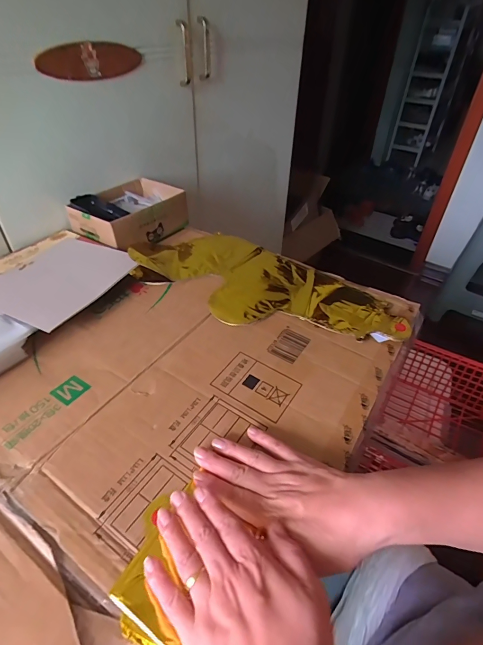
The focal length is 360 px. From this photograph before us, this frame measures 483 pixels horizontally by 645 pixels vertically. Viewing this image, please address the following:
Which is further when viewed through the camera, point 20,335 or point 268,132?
point 268,132

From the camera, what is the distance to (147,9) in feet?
2.06

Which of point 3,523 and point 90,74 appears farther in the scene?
point 90,74

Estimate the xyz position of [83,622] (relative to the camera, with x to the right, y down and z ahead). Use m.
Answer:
(-0.115, 0.218, 0.261)

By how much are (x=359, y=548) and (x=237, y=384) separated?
206 millimetres

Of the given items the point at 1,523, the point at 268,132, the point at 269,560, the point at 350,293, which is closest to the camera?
the point at 269,560

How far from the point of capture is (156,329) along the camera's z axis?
18.94 inches

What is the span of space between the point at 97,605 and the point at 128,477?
3.76 inches

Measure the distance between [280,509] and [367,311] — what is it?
0.34m

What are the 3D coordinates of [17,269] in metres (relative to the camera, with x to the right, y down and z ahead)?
(-0.350, -0.083, 0.558)

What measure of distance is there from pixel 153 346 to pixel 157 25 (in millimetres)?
595

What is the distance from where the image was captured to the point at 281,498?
0.30 metres

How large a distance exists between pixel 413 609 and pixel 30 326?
56.2cm

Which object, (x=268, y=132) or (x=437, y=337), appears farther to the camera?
(x=437, y=337)

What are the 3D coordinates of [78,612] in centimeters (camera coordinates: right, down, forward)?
(-12.1, 21.5, 26.5)

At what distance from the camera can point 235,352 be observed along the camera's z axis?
0.46 m

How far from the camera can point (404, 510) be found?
27.9cm

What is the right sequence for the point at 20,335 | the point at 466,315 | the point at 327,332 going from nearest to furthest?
the point at 20,335
the point at 327,332
the point at 466,315

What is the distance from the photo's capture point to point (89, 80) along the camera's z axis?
2.001ft

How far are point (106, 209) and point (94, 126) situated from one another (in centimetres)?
16.4

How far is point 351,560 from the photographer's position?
271 millimetres

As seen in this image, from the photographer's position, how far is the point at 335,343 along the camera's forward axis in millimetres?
489

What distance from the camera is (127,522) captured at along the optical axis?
1.019 ft
